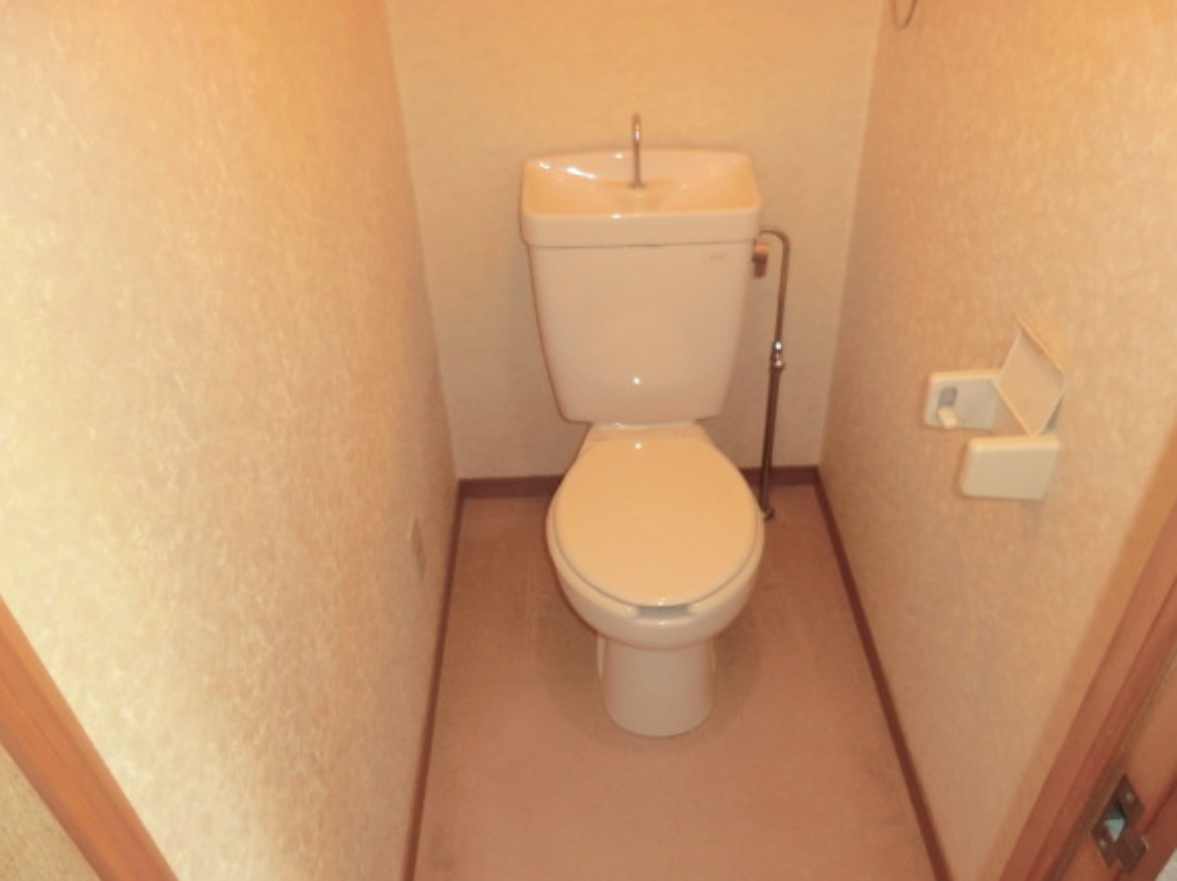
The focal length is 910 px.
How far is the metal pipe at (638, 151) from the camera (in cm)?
152.7
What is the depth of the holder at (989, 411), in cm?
106.7
